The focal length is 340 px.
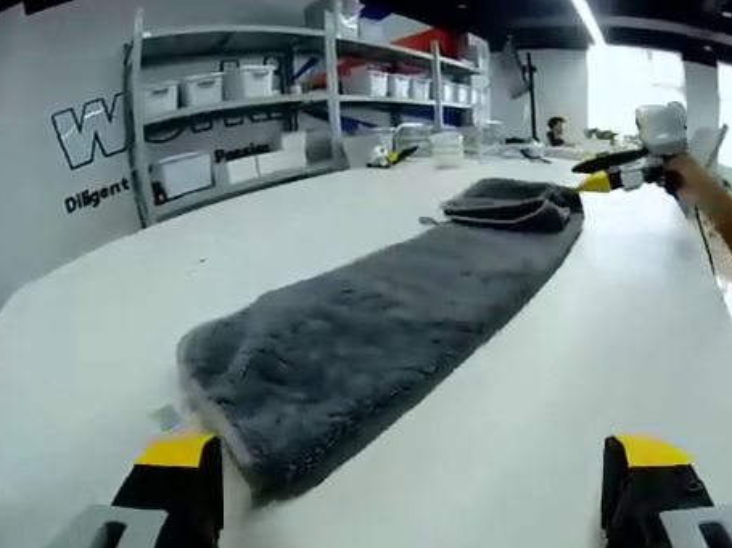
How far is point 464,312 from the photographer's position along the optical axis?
0.230m

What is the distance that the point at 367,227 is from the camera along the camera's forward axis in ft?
1.630

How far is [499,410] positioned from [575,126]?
6.498 meters

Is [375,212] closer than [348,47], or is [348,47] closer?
[375,212]

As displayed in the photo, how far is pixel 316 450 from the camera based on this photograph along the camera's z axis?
0.137 m

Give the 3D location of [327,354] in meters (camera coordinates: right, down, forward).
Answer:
(-0.024, 0.048, 0.202)

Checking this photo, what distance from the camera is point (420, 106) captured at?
4008mm

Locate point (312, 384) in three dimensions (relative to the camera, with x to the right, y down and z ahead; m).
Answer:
(-0.030, 0.059, 0.177)

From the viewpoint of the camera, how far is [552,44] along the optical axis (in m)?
4.426

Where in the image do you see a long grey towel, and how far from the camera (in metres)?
(356, 327), 0.228 metres

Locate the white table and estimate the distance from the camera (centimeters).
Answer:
[533, 439], 13.3 centimeters

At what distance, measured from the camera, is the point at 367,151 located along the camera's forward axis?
258.8 cm

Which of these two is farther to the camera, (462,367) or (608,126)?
(608,126)

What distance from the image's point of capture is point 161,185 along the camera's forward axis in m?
1.952

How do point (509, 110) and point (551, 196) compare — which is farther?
point (509, 110)

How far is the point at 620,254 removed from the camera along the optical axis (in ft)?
1.066

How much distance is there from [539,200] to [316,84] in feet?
10.739

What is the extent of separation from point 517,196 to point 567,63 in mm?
6434

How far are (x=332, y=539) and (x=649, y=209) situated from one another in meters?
0.786
